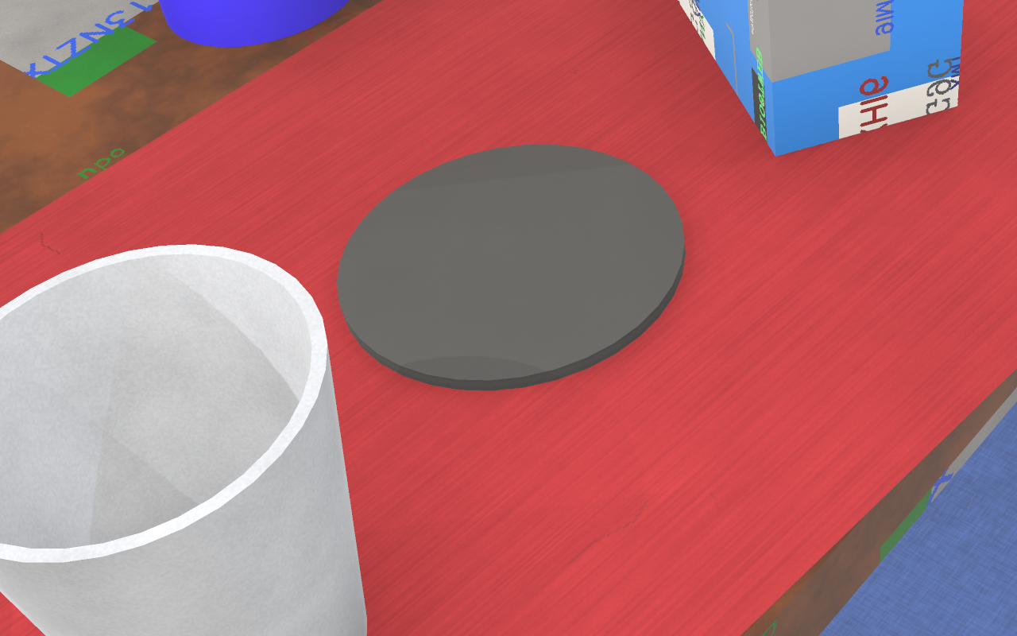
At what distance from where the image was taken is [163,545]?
255mm

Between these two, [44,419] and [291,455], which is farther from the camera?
[44,419]

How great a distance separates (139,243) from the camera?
18.01 inches

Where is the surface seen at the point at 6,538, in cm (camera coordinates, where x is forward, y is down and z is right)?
(30.0, 4.5, -10.2)

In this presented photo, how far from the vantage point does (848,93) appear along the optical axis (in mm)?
427

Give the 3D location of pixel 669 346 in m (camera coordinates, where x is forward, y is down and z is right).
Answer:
(0.388, 0.007, 0.042)

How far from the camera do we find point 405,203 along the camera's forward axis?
44.4 centimetres

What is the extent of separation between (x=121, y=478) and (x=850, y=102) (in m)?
0.232

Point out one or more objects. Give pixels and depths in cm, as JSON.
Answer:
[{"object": "coaster", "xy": [512, 267], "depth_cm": 41.5}]

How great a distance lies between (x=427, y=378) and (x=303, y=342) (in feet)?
0.314

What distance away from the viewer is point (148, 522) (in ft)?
1.125

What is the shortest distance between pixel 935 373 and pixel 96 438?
0.661ft

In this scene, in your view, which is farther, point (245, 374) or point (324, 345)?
point (245, 374)

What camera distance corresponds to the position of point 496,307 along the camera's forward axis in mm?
404

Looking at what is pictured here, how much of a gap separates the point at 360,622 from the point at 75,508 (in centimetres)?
6.8

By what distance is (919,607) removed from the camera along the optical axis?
1.284m

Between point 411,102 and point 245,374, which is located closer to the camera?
point 245,374

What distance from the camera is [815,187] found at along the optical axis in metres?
0.425
